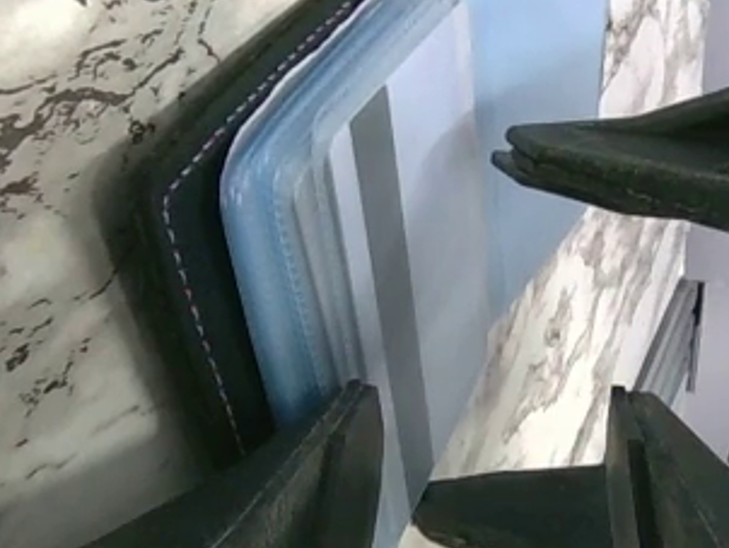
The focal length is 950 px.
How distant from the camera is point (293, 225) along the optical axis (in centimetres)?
12.7

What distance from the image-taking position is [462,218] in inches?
7.24

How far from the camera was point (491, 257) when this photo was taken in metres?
0.204

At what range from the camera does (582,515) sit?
197 millimetres

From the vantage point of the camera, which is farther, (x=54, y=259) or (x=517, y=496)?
(x=517, y=496)

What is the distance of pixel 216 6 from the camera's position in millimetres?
128

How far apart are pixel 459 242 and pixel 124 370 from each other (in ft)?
0.260

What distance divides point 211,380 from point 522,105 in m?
0.102

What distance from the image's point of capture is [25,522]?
0.113m

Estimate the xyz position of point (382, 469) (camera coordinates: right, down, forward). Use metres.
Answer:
(0.004, 0.035, 0.170)

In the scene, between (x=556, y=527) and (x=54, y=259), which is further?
(x=556, y=527)

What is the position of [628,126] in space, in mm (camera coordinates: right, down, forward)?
(49, -28, 172)

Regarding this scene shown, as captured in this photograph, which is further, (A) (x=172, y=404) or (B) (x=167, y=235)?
(A) (x=172, y=404)

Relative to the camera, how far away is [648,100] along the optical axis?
39.6 cm

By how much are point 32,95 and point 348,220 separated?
50 millimetres

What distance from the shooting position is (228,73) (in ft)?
0.436

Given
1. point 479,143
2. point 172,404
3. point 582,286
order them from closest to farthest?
point 172,404
point 479,143
point 582,286

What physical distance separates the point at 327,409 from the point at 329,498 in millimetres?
16

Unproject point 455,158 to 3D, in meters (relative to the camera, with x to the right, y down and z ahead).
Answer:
(0.017, -0.021, 0.174)

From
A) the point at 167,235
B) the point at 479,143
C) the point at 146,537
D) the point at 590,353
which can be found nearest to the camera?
the point at 146,537

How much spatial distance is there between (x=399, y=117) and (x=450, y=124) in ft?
0.071

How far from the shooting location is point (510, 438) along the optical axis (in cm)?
28.8

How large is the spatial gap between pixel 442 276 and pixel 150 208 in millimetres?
78
